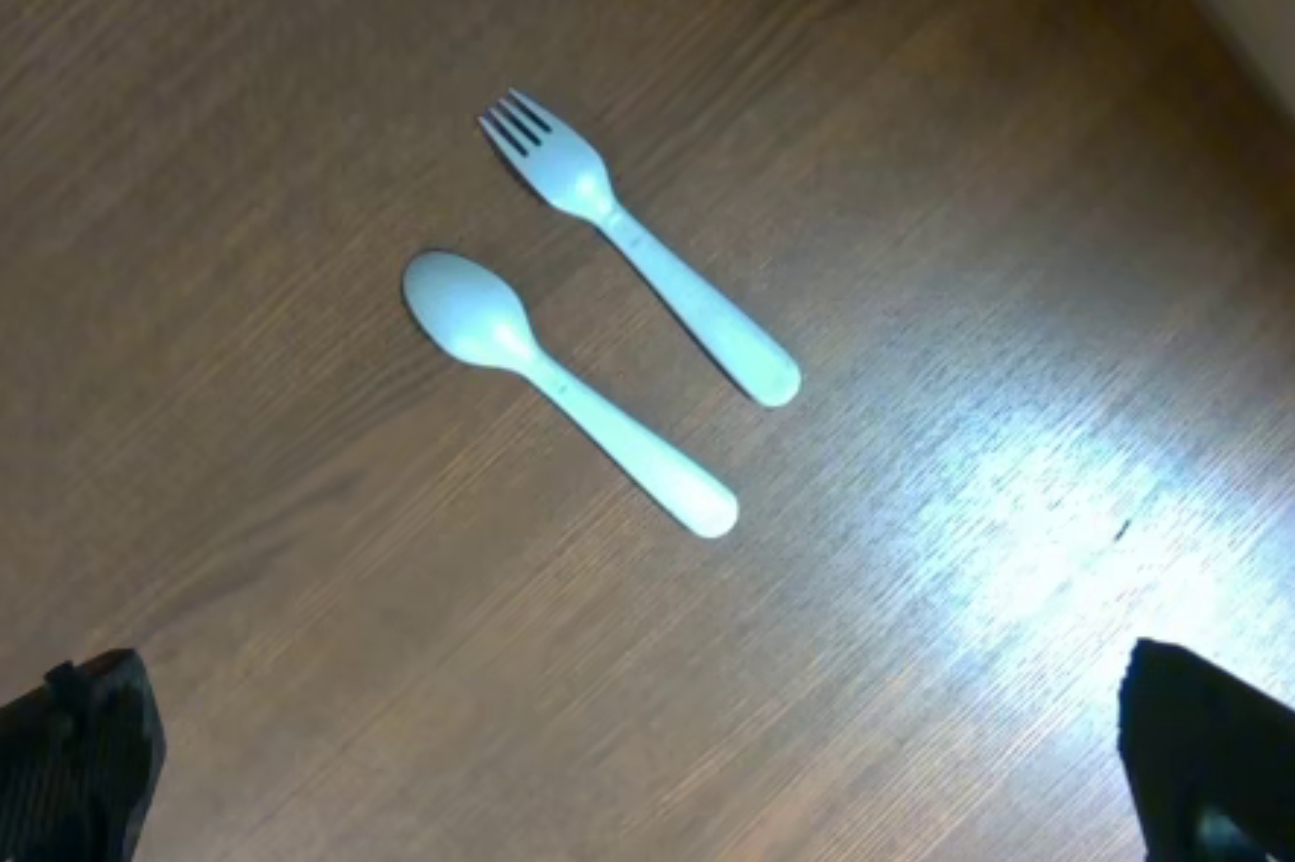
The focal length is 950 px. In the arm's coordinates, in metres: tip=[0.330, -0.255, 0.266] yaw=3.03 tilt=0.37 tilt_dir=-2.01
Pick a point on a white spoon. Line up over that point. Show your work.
White spoon: pixel (463, 302)
Going straight down, the gripper lands at: (528, 393)
Error right in the image ≈ -0.024 m
Error up in the image ≈ 0.035 m
Image right, in the arm's axes = (cos(yaw), sin(yaw)) = (cos(3.03), sin(3.03)) = (-0.994, 0.111)
Image up, in the arm's axes = (-sin(yaw), cos(yaw)) = (-0.111, -0.994)
Move = error right * image right + error up * image up = -0.024 * (-0.994, 0.111) + 0.035 * (-0.111, -0.994) = (0.020, -0.037) m
Goal = tip + move = (0.330, -0.255) + (0.020, -0.037) = (0.350, -0.292) m
Length of the move = sqrt(0.020^2 + (-0.037)^2) = 0.042 m
Lined up to begin with (within 0.02 m)? 0.042 >= 0.02, so no
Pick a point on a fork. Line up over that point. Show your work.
Fork: pixel (542, 144)
Going straight down, the gripper lands at: (528, 393)
Error right in the image ≈ 0.005 m
Error up in the image ≈ 0.094 m
Image right, in the arm's axes = (cos(yaw), sin(yaw)) = (cos(3.03), sin(3.03)) = (-0.994, 0.111)
Image up, in the arm's axes = (-sin(yaw), cos(yaw)) = (-0.111, -0.994)
Move = error right * image right + error up * image up = 0.005 * (-0.994, 0.111) + 0.094 * (-0.111, -0.994) = (-0.015, -0.093) m
Goal = tip + move = (0.330, -0.255) + (-0.015, -0.093) = (0.315, -0.348) m
Length of the move = sqrt((-0.015)^2 + (-0.093)^2) = 0.094 m
Lined up to begin with (within 0.02 m)? 0.094 >= 0.02, so no
